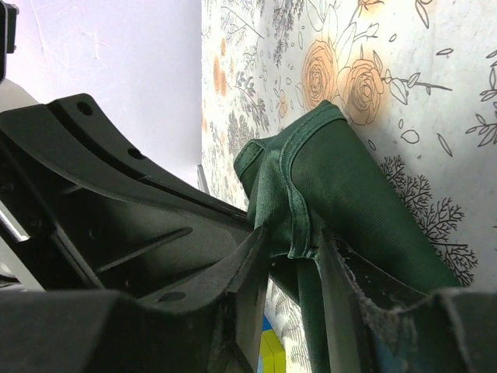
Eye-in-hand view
(1) Is the gap between the fingertips and the cloth at 316,186 smaller than 2 inches? Answer yes or no.
Solution: yes
